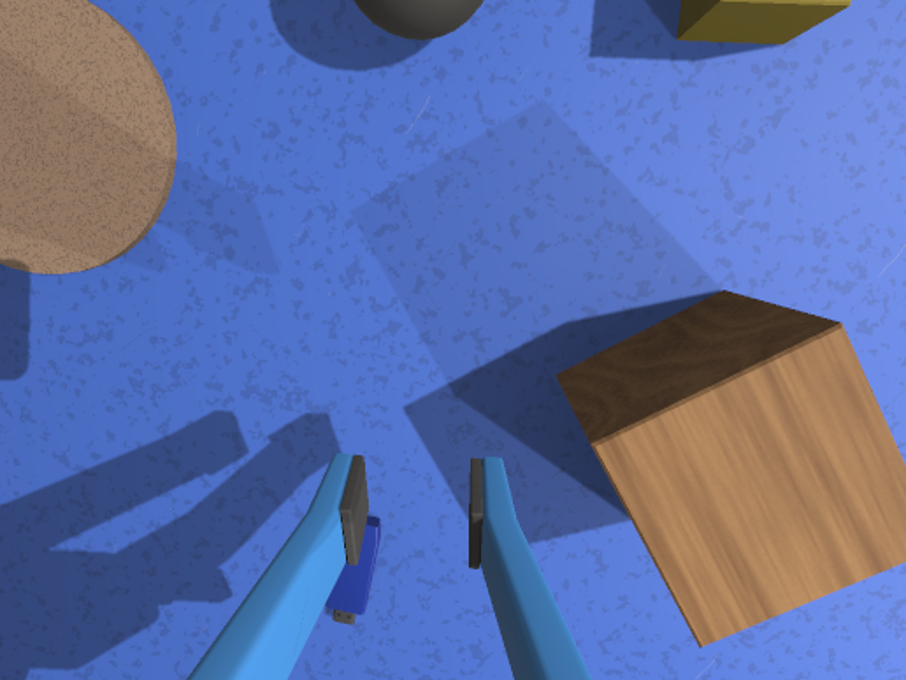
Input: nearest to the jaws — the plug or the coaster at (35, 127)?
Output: The plug
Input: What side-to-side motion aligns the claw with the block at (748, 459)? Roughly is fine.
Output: 3 in right
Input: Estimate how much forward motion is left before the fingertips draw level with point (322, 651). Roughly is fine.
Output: 1 in
